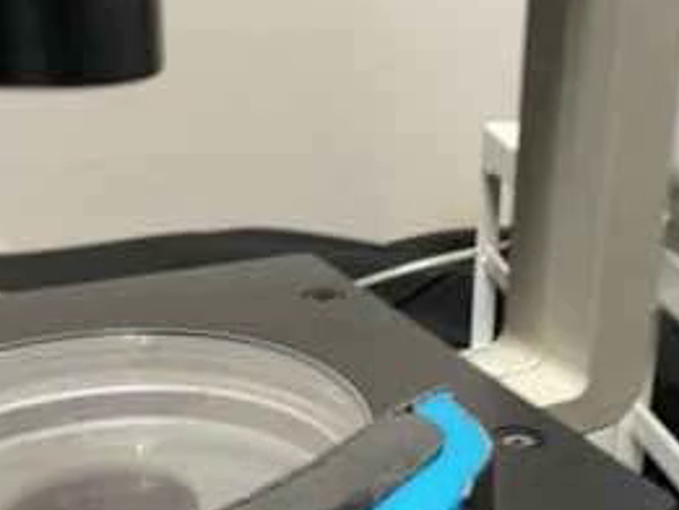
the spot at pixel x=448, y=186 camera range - 104 centimeters
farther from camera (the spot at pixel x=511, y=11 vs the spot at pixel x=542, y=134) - the spot at pixel x=511, y=11
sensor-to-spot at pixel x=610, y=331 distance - 30 centimeters
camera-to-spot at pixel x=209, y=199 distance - 101 centimeters
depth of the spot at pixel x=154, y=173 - 99 centimeters
